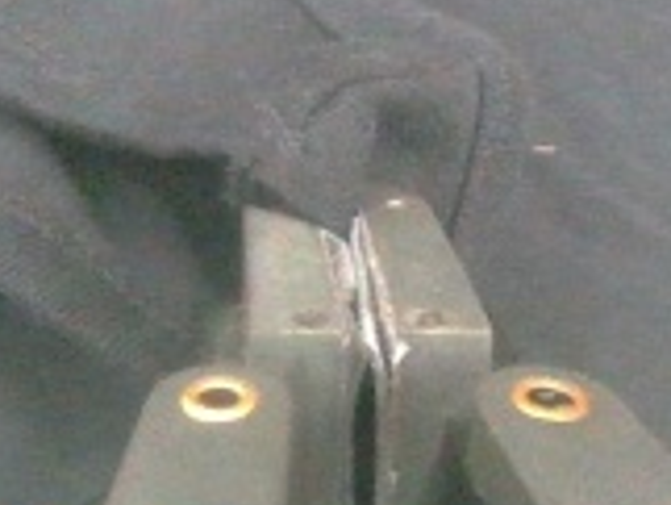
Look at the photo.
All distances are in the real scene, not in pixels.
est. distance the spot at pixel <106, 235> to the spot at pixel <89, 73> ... 1.0 inches
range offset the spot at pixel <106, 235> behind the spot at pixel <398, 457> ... 2.1 inches
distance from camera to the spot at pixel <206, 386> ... 2.9 inches
